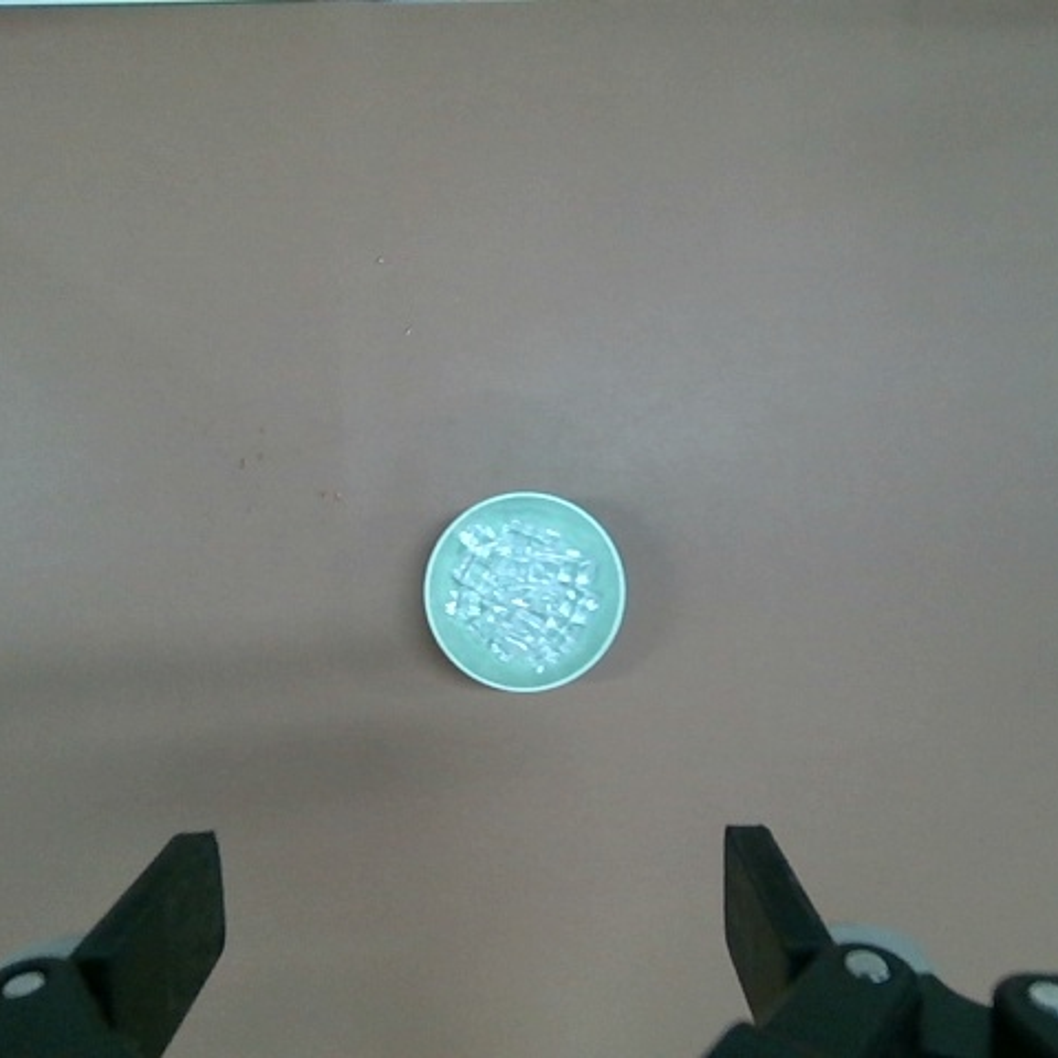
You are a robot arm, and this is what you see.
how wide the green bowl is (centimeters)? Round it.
14 cm
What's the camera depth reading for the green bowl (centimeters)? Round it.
60 cm
